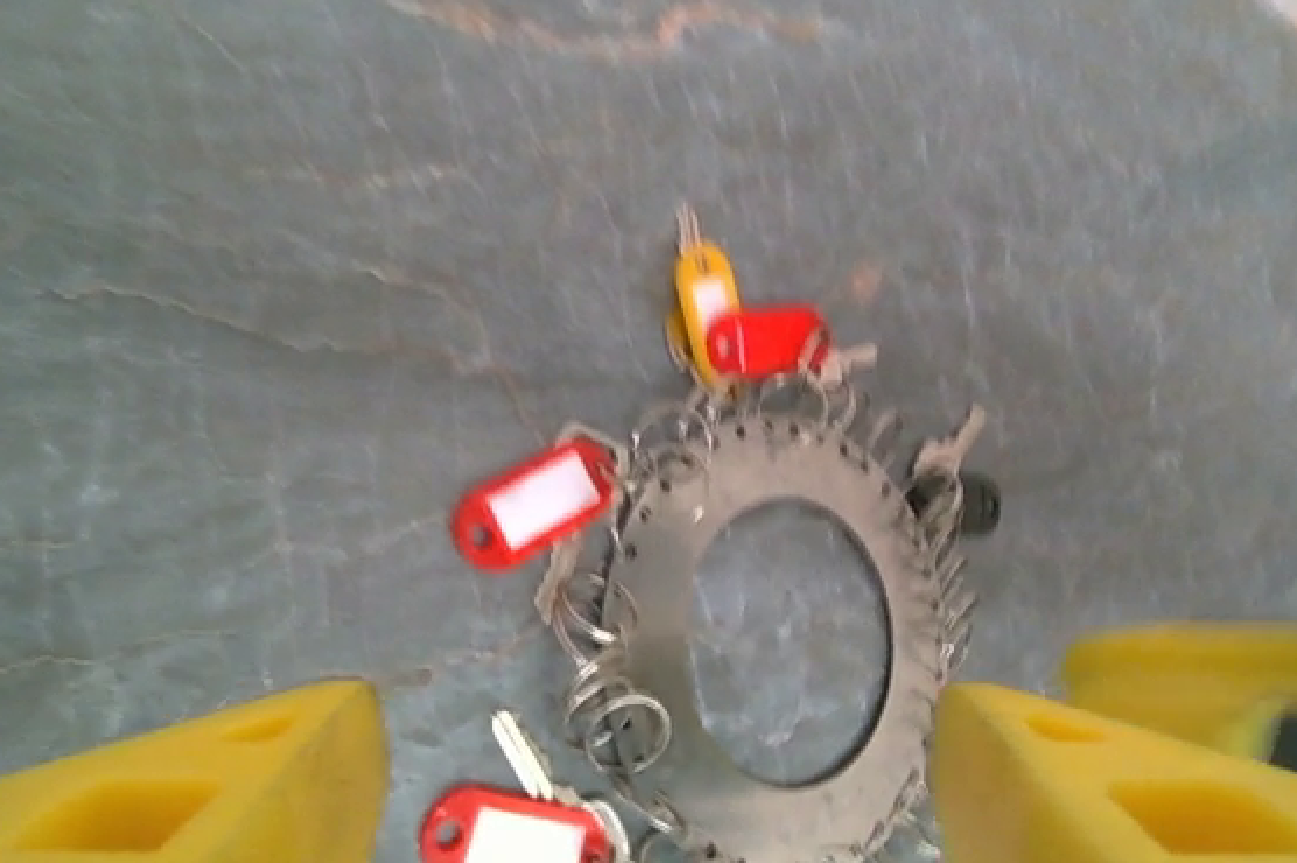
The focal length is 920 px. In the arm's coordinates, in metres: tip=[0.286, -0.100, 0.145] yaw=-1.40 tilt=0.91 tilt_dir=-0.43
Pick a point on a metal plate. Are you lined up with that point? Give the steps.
Metal plate: at (777, 831)
Going straight down, the gripper lands at: (294, 672)
Error right in the image ≈ 0.141 m
Error up in the image ≈ -0.049 m
Image right, in the arm's axes = (cos(yaw), sin(yaw)) = (cos(-1.40), sin(-1.40)) = (0.170, -0.985)
Image up, in the arm's axes = (-sin(yaw), cos(yaw)) = (0.985, 0.170)
Move = error right × image right + error up × image up = 0.141 × (0.170, -0.985) + (-0.049) × (0.985, 0.170) = (-0.024, -0.147) m
Goal = tip + move = (0.286, -0.100) + (-0.024, -0.147) = (0.262, -0.247) m
Distance to move = √((-0.024)² + (-0.147)²) = 0.149 m
Lined up (within 0.02 m)? 0.149 ≥ 0.02, so no
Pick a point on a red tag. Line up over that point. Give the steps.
Red tag: at (498, 843)
Going straight down, the gripper lands at: (294, 672)
Error right in the image ≈ 0.050 m
Error up in the image ≈ -0.040 m
Image right, in the arm's axes = (cos(yaw), sin(yaw)) = (cos(-1.40), sin(-1.40)) = (0.170, -0.985)
Image up, in the arm's axes = (-sin(yaw), cos(yaw)) = (0.985, 0.170)
Move = error right × image right + error up × image up = 0.050 × (0.170, -0.985) + (-0.040) × (0.985, 0.170) = (-0.031, -0.056) m
Goal = tip + move = (0.286, -0.100) + (-0.031, -0.056) = (0.255, -0.156) m
Distance to move = √((-0.031)² + (-0.056)²) = 0.064 m
Lined up before moving (within 0.02 m)? 0.064 ≥ 0.02, so no
